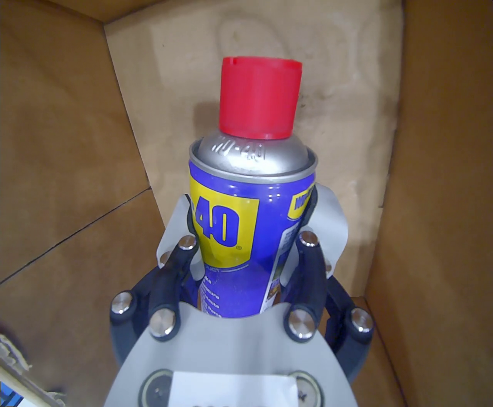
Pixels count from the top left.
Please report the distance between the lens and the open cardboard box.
11.0 cm
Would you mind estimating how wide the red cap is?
3.2 cm
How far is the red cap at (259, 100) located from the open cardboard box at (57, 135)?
12.9 cm
